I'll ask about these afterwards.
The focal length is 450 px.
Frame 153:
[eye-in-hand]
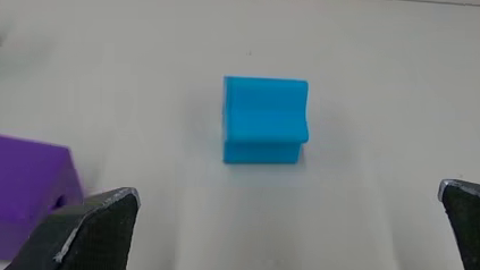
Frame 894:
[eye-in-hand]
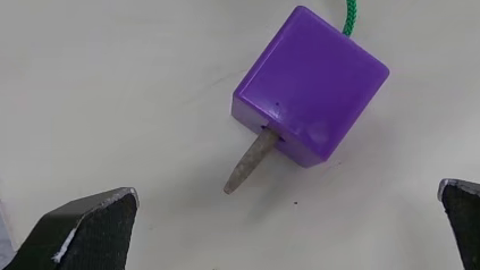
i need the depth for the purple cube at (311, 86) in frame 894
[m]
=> Close to 0.111 m.
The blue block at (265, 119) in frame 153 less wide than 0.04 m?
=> yes
